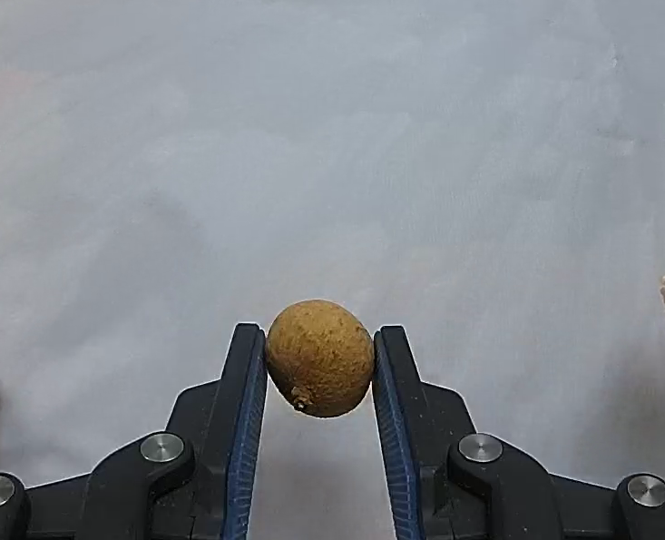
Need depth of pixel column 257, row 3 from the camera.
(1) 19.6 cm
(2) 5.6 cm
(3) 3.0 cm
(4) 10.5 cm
(1) 19.6 cm
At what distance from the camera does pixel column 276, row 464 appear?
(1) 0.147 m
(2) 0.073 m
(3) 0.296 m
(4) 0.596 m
(1) 0.147 m
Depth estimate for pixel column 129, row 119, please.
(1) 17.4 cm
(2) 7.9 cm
(1) 17.4 cm
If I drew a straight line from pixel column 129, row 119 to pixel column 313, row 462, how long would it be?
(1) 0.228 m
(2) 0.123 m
(2) 0.123 m
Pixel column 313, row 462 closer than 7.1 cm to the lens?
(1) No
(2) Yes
(1) No
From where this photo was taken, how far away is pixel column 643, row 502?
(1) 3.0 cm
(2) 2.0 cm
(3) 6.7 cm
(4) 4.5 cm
(3) 6.7 cm
